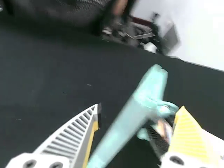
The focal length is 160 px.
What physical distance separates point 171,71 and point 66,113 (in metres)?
0.37

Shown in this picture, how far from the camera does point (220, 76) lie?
0.57m

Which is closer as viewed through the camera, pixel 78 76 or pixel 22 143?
pixel 22 143

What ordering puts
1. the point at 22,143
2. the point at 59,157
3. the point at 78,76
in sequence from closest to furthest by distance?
the point at 59,157
the point at 22,143
the point at 78,76

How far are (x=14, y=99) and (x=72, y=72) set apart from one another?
0.534 ft

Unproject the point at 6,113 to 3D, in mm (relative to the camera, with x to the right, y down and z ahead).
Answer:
(-243, 68, 370)

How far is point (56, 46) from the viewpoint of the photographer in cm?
51.9

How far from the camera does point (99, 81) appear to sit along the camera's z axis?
464 mm

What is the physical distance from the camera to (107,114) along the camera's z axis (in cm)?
40.9

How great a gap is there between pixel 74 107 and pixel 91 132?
1.004 ft

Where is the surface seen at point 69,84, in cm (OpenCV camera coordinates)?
(-11.7, 0.1, 44.2)

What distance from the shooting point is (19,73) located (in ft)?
1.44

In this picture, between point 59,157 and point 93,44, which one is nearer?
point 59,157

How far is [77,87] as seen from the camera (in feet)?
1.44

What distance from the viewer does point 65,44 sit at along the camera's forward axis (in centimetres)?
53.2

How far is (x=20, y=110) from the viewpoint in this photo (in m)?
0.38

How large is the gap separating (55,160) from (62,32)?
552 mm
